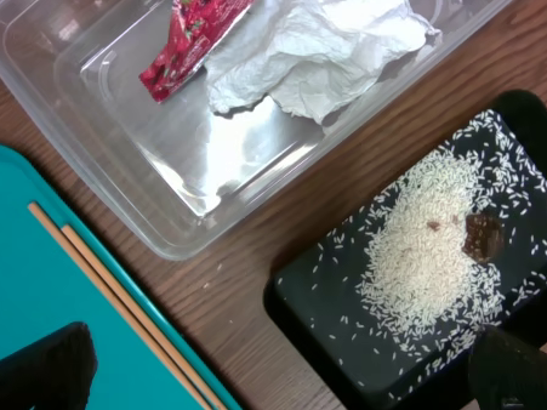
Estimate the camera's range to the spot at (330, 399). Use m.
That's 0.360 m.
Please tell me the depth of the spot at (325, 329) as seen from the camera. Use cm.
Somewhere near 35.0 cm.
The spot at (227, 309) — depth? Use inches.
It's 13.7 in away.
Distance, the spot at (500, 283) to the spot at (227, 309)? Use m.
Approximately 0.247 m.
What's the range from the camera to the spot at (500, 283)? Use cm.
About 35.0 cm from the camera.
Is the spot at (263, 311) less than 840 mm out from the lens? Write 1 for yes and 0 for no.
1
